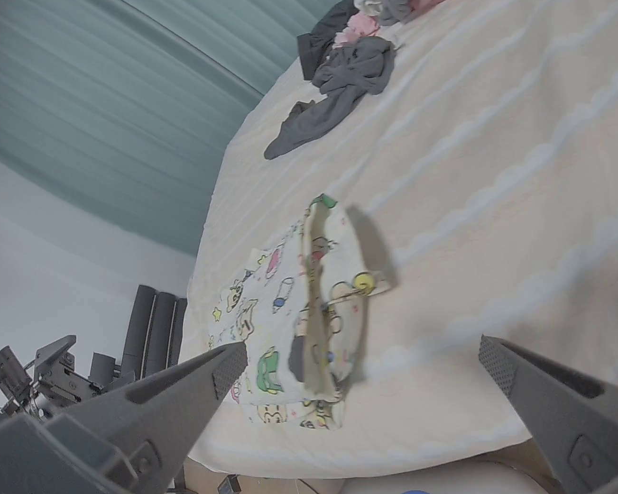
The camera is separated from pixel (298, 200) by 15 inches.
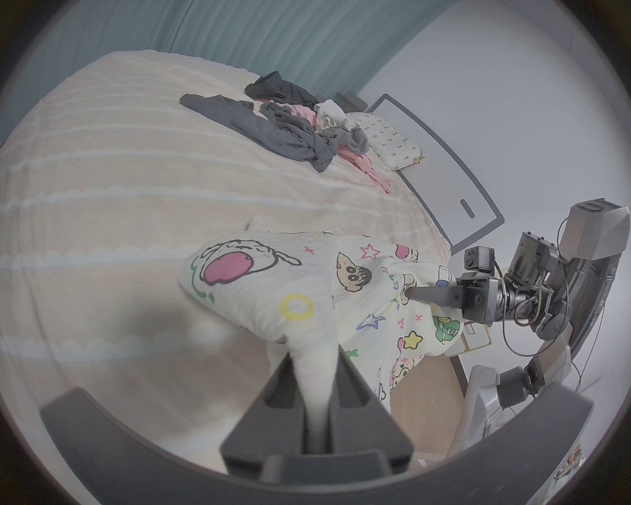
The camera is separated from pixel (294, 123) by 13 inches.
